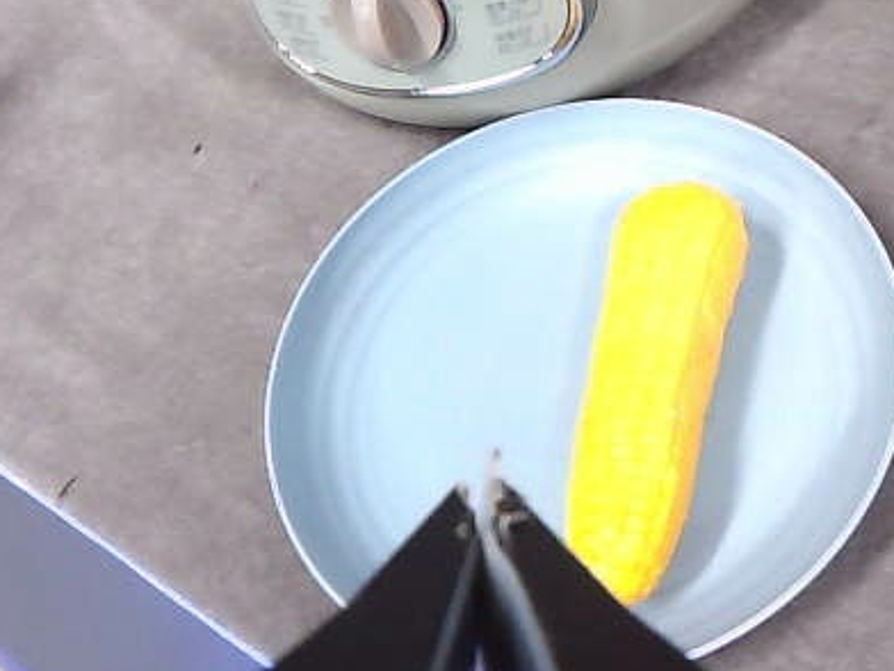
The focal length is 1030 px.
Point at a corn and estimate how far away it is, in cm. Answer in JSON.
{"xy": [680, 240], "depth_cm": 30.6}
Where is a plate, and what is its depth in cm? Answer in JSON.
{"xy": [436, 332], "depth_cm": 36.0}
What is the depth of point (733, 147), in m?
0.345
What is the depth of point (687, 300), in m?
0.298
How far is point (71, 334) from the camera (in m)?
0.417
